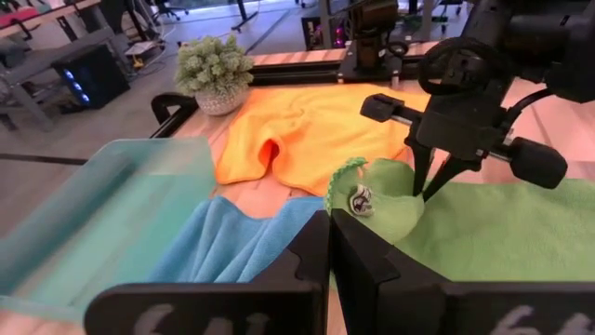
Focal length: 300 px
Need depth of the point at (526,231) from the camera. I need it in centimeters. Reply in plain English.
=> The point at (526,231) appears at a camera distance of 30.5 centimeters.
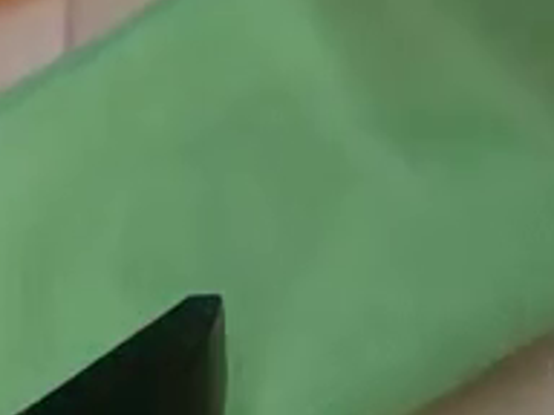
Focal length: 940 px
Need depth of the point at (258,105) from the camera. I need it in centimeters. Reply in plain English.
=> The point at (258,105) appears at a camera distance of 24.3 centimeters.
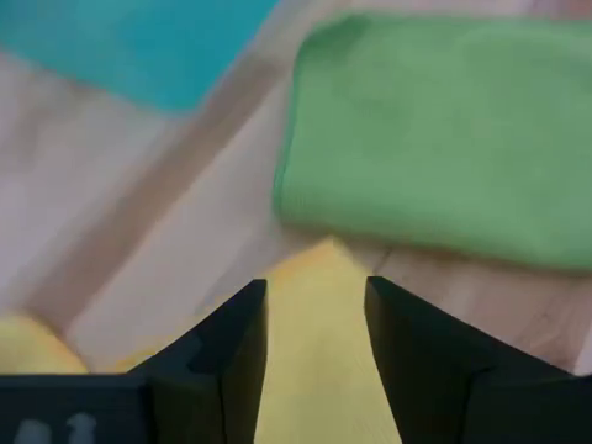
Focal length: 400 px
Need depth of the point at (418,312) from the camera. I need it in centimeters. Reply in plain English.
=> The point at (418,312) appears at a camera distance of 8.2 centimeters.
